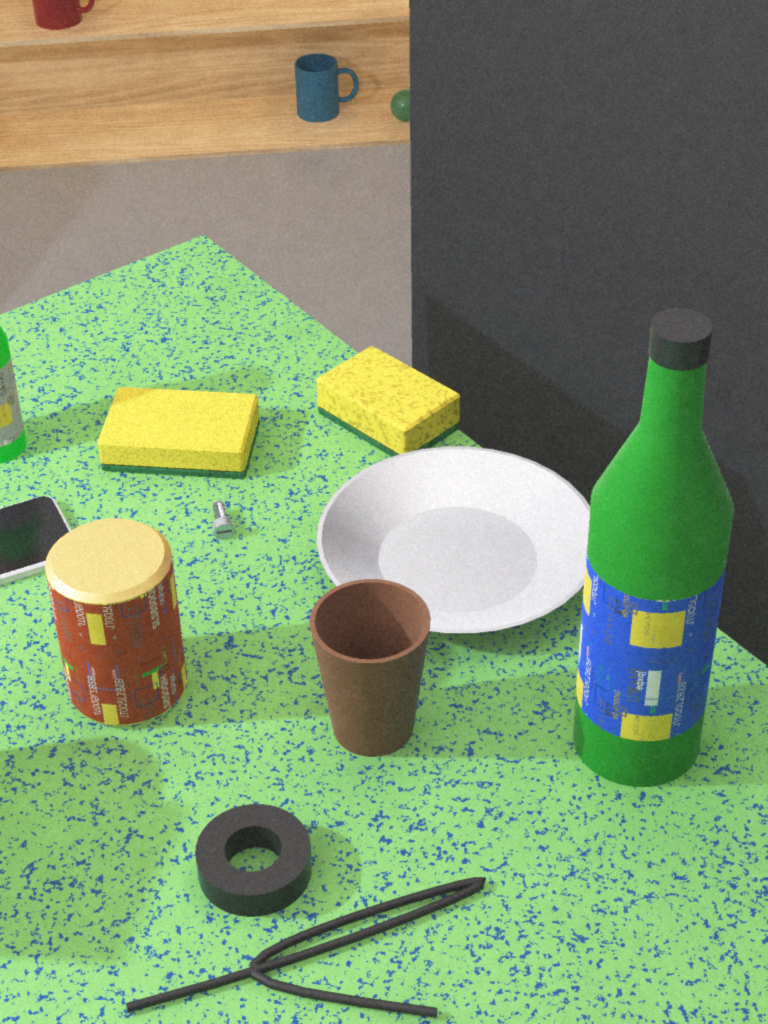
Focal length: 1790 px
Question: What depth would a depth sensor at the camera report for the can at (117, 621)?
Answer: 103.3 cm

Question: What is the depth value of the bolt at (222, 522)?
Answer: 121.5 cm

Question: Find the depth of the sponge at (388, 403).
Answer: 128.4 cm

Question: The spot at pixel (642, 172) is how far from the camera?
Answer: 138.8 cm

